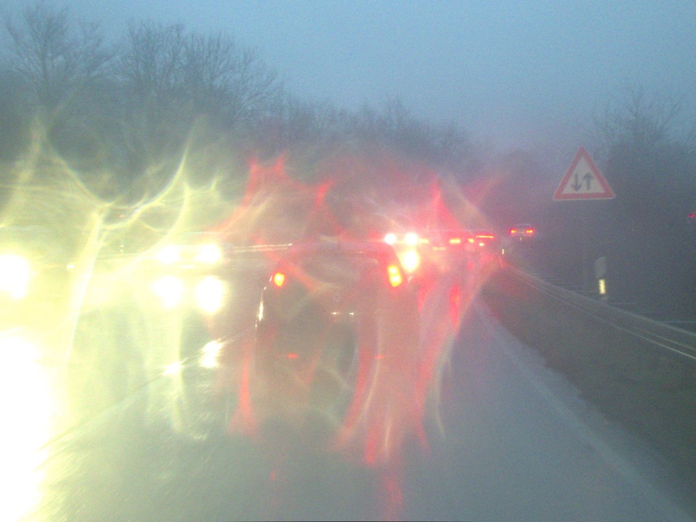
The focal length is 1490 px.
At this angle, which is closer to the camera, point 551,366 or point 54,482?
point 54,482

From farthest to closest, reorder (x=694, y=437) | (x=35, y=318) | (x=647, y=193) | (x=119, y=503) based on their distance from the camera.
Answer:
(x=35, y=318) → (x=647, y=193) → (x=694, y=437) → (x=119, y=503)

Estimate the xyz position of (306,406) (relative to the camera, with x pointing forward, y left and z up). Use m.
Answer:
(13.75, 0.38, -1.33)

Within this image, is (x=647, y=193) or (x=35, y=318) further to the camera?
(x=35, y=318)

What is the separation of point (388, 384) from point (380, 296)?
805 millimetres

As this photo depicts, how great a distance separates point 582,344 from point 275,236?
23.9 ft

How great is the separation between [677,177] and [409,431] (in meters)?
7.75

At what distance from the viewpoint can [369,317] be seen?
13.7 meters

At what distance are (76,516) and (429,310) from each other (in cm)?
635

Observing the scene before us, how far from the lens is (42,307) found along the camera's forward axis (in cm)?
2621

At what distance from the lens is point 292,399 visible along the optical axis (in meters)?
13.7

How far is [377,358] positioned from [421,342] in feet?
1.43

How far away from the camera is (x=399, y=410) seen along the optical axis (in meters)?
13.7

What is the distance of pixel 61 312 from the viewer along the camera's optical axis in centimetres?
2622

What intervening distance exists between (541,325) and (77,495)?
12699mm

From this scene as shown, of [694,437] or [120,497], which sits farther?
[694,437]

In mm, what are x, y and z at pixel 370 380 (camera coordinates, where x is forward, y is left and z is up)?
(13701, -204, -1095)

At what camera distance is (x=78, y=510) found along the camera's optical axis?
8.01 meters

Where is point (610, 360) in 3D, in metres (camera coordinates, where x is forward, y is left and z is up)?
(17.30, -3.04, -1.15)

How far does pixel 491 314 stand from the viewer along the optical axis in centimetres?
2020

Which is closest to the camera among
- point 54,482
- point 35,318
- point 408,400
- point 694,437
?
point 54,482

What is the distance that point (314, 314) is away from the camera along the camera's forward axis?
1374 cm

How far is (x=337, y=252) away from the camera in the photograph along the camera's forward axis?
14060 millimetres
